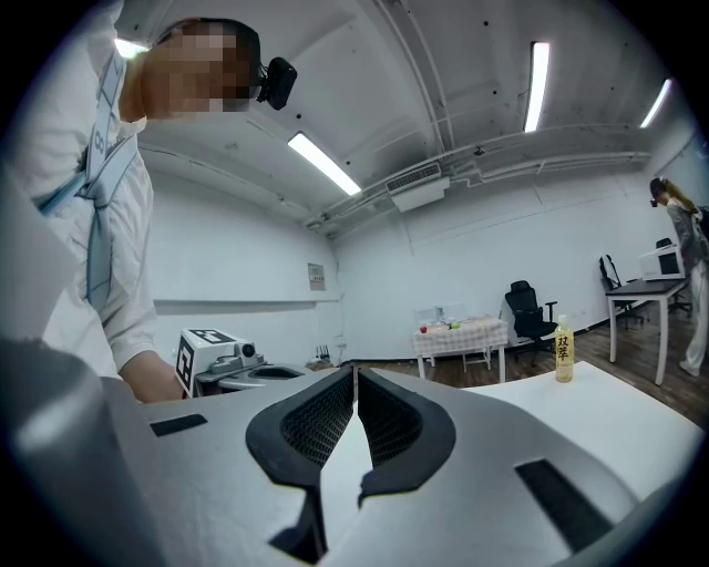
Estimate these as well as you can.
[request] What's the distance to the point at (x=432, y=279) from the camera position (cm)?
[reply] 279 centimetres
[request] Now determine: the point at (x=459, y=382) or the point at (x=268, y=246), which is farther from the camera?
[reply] the point at (x=268, y=246)
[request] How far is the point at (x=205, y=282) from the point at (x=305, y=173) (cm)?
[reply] 207 centimetres
